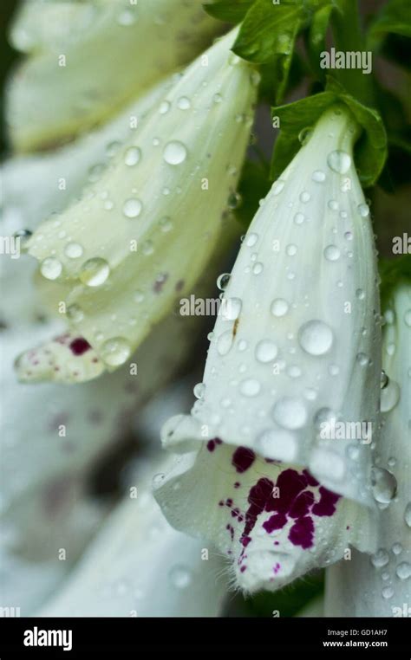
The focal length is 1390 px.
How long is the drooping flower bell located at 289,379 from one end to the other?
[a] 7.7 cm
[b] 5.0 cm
b

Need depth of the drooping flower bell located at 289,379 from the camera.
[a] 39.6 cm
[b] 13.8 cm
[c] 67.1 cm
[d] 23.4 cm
b

